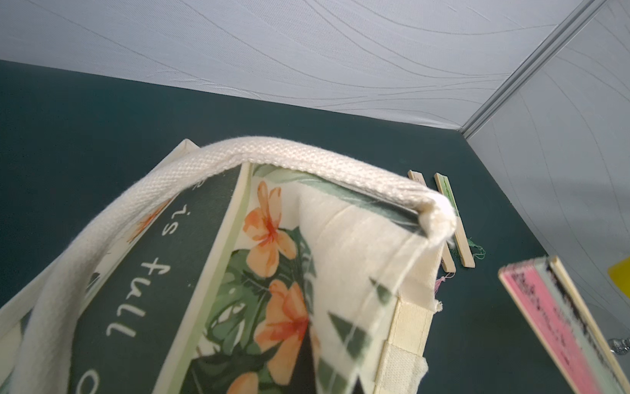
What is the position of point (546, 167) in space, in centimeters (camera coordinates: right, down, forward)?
(57.4, -6.9, 61.4)

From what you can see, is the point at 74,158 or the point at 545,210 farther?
the point at 545,210

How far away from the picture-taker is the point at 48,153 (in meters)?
0.330

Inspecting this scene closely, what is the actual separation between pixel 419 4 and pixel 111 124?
54.4cm

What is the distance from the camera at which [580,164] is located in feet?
1.828

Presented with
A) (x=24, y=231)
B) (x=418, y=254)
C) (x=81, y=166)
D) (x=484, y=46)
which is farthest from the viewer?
(x=484, y=46)

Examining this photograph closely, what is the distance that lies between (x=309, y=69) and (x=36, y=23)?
40.4 centimetres

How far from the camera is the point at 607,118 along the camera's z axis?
1.697ft

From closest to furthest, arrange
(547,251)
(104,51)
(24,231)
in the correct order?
1. (24,231)
2. (104,51)
3. (547,251)

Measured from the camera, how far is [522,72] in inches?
25.08

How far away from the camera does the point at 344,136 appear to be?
55.7 cm

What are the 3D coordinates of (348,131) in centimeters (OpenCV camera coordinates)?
(7.6, -14.0, 57.5)

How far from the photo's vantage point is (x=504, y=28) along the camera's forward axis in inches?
20.91

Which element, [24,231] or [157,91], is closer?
[24,231]

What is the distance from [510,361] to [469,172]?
0.416 metres

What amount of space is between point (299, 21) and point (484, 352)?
0.581 metres

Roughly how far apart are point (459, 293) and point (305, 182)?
45.2 cm

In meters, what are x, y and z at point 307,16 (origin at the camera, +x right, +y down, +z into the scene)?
(-0.011, -0.286, 0.428)

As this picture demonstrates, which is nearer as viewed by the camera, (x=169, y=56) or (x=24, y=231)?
(x=24, y=231)

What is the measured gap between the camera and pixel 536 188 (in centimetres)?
63.3

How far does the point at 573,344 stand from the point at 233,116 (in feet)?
1.667

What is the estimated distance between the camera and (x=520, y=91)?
0.663m

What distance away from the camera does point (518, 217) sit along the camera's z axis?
627 mm
